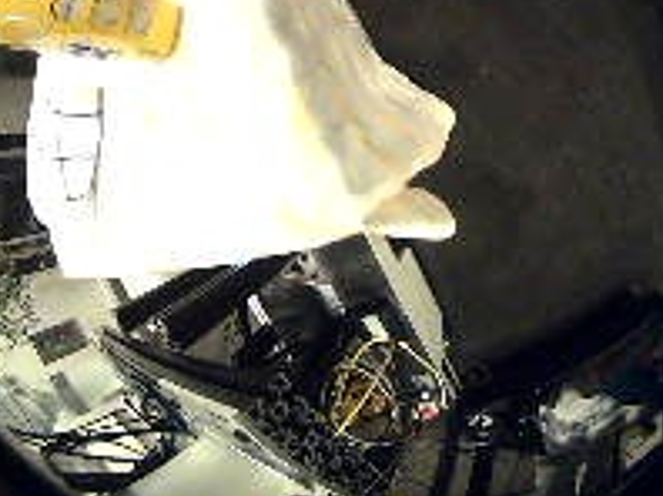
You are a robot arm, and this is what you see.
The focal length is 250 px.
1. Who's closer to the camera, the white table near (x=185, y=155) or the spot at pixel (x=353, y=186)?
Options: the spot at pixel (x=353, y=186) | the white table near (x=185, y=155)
the spot at pixel (x=353, y=186)
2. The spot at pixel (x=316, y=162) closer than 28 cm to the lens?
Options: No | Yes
Yes
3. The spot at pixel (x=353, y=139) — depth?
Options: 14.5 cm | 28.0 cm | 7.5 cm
14.5 cm
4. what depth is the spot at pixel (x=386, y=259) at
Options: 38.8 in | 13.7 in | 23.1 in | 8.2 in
23.1 in
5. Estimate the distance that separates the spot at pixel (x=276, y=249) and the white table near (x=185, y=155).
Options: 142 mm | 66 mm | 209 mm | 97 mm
97 mm
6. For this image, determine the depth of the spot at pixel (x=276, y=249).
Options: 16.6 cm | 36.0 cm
16.6 cm
